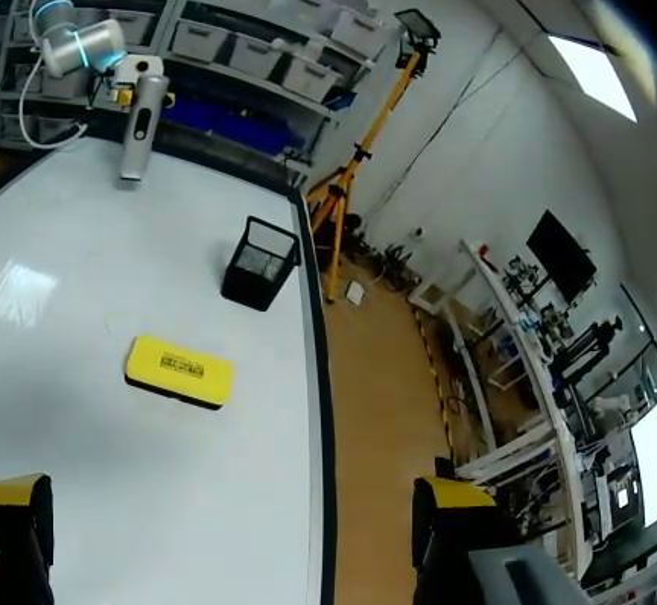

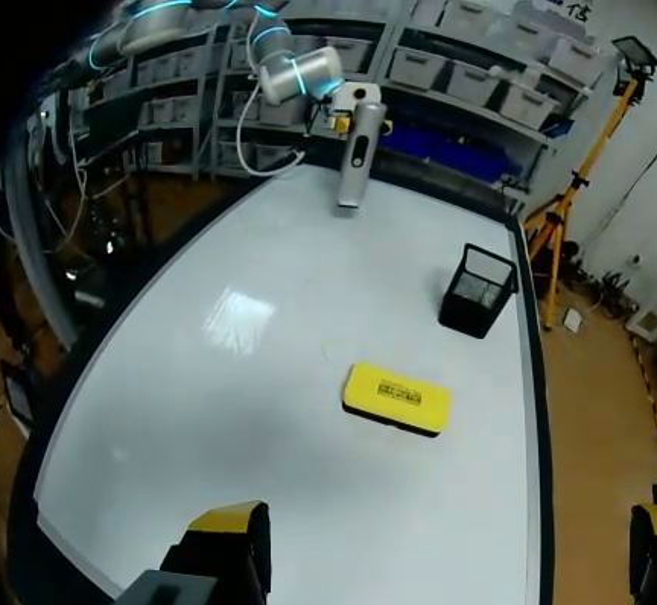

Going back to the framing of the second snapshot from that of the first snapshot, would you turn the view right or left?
left
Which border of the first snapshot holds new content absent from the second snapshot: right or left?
right
